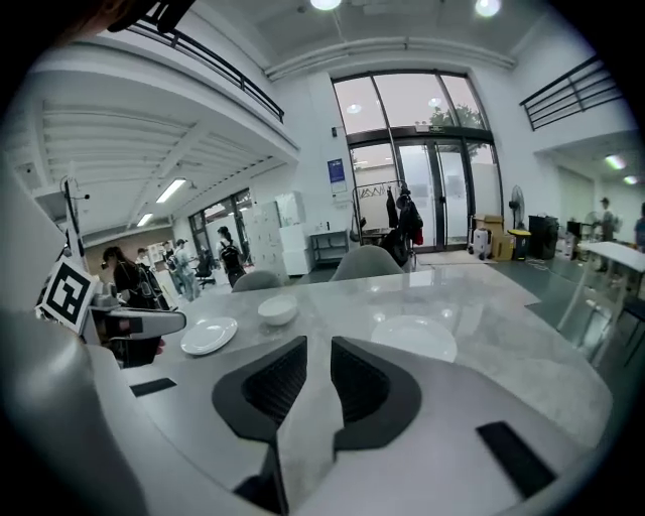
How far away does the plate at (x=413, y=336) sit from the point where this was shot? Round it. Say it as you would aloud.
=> twenty-four centimetres
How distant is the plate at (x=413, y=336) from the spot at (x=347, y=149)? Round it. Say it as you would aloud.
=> three hundred thirty-nine centimetres
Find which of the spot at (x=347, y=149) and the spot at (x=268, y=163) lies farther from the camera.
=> the spot at (x=268, y=163)
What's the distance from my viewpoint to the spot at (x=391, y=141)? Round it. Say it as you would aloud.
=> two hundred forty-nine centimetres
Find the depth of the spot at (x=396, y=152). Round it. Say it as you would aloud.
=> two hundred fifty-six centimetres
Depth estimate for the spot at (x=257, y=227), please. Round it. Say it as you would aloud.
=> three hundred twelve centimetres
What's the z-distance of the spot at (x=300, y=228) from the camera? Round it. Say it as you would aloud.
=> two hundred eighty-one centimetres
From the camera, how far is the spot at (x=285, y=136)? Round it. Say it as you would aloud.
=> two hundred twenty-six centimetres
